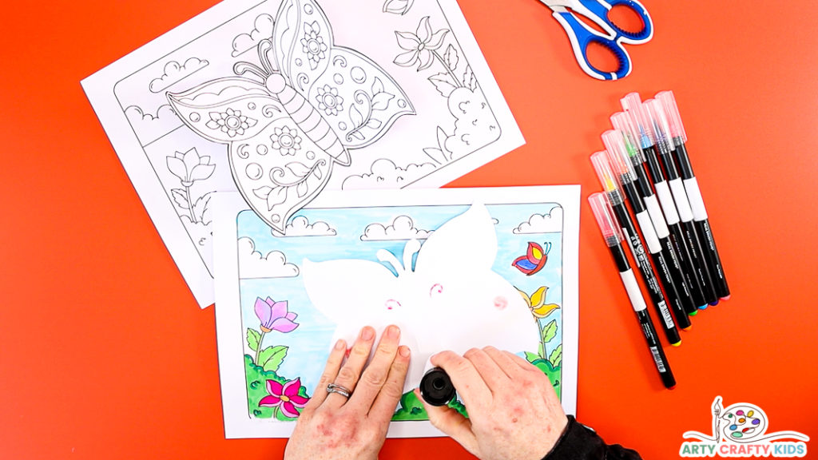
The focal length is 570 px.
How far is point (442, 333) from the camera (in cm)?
46.1
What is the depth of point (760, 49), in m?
0.465
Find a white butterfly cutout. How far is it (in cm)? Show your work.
Location: (428, 294)
Opposite edges: (307, 291), (521, 297)
Size in pixels = sqrt((521 - 307)**2 + (297 - 291)**2) = 214 px
Real size ~ 17.3 cm
Distance from the camera = focal length * real size / size in pixels = 570 * 17.3 / 214 = 46.1 cm
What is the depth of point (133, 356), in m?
0.481
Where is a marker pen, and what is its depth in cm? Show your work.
Location: (657, 210)
Opposite edges: (622, 99), (691, 314)
Size in pixels = sqrt((691 - 622)**2 + (314 - 99)**2) = 226 px
Real size ~ 18.0 cm
Distance from the camera = focal length * real size / size in pixels = 570 * 18.0 / 226 = 45.4 cm
